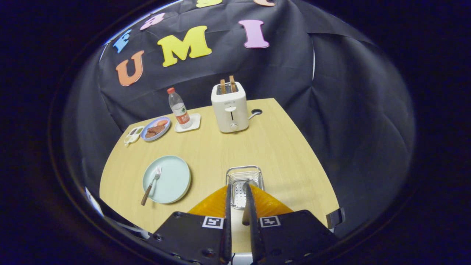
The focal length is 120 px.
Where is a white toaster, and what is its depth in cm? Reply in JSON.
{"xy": [229, 102], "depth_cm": 38.0}
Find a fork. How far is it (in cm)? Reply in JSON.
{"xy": [159, 168], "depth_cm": 35.0}
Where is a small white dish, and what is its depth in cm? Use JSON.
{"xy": [195, 117], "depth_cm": 61.6}
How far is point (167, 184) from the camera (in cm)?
30.2
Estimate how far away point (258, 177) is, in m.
0.30
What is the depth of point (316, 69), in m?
0.57
